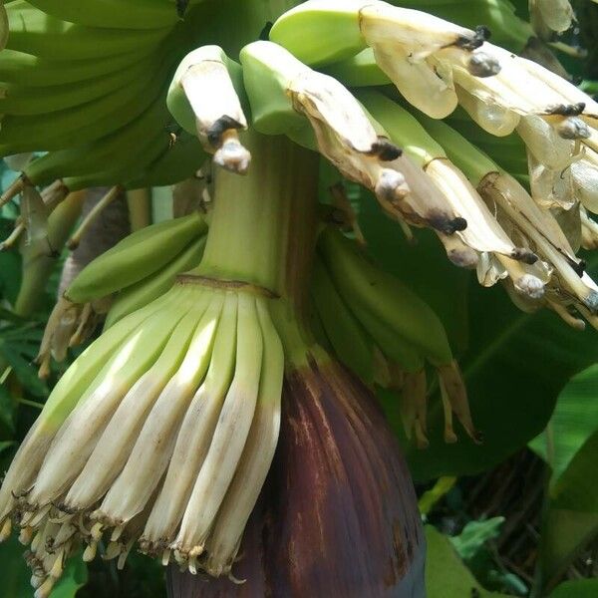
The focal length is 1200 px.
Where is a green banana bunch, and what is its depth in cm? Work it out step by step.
Pixel: (387, 333)
Edge pixels: (319, 235), (476, 441)
Size in the image = sqrt((476 - 319)**2 + (441 - 235)**2) = 259 px
True size ~ 13.8 cm
Distance = focal length * true size / size in the image = 1200 * 13.8 / 259 = 63.9 cm
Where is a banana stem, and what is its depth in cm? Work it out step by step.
Pixel: (268, 233)
Edge pixels: (258, 134), (288, 363)
Size in the image = sqrt((288 - 258)**2 + (363 - 134)**2) = 231 px
True size ~ 11.5 cm
Distance = focal length * true size / size in the image = 1200 * 11.5 / 231 = 59.7 cm
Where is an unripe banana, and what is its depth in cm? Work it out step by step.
Pixel: (251, 453)
Edge pixels: (221, 573), (265, 300)
Size in the image = sqrt((265 - 221)**2 + (573 - 300)**2) = 277 px
True size ~ 12.2 cm
Distance = focal length * true size / size in the image = 1200 * 12.2 / 277 = 52.9 cm
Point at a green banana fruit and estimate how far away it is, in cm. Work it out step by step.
Pixel: (101, 149)
Edge pixels: (30, 179), (168, 119)
Size in the image = sqrt((168 - 30)**2 + (179 - 119)**2) = 150 px
True size ~ 8.4 cm
Distance = focal length * true size / size in the image = 1200 * 8.4 / 150 = 67.2 cm
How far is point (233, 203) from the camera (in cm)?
59.5
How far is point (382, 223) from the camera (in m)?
0.763
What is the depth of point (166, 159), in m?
0.697
